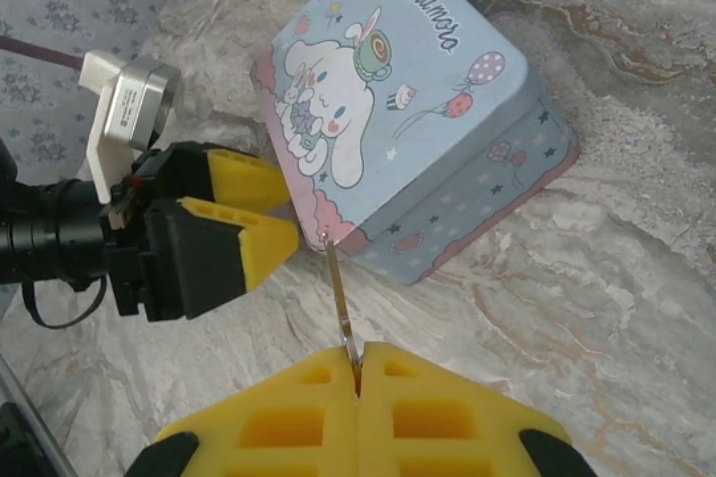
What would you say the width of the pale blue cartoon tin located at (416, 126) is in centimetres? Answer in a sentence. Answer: The width of the pale blue cartoon tin located at (416, 126) is 13 cm.
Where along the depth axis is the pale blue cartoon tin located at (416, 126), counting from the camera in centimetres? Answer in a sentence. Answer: Along the camera's viewing axis, the pale blue cartoon tin located at (416, 126) is 23 cm out.
